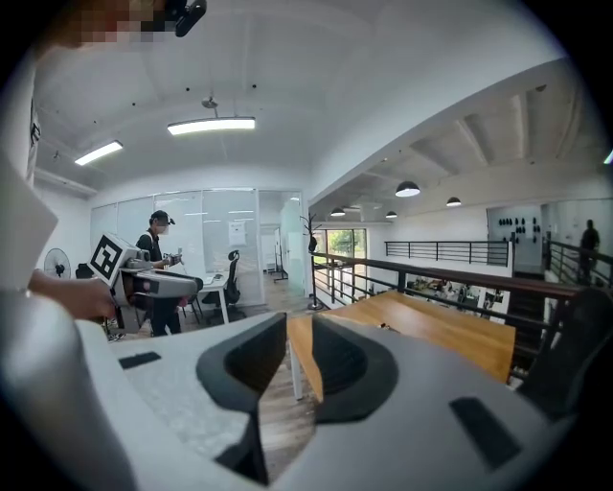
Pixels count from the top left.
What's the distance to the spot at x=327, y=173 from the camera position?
The scene depth at the spot at x=327, y=173 is 2.29 meters.
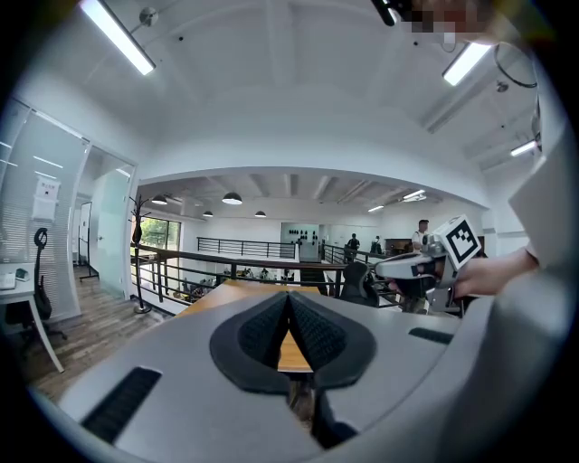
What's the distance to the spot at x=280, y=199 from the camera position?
The scene depth at the spot at x=280, y=199 is 7.71 meters.
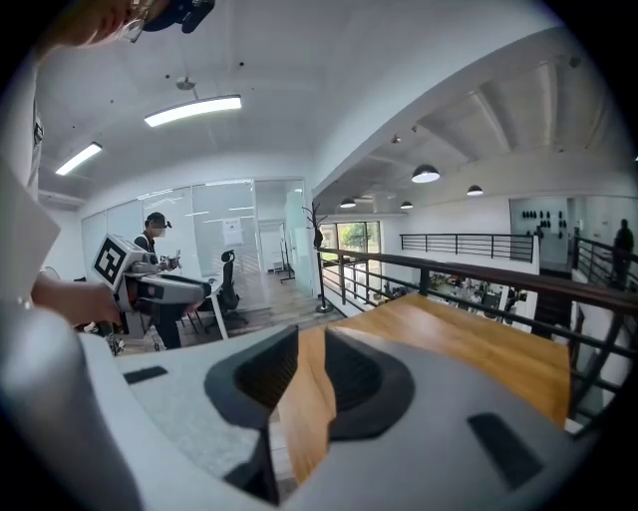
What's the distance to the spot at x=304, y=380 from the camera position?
The scene depth at the spot at x=304, y=380 is 0.43 meters.
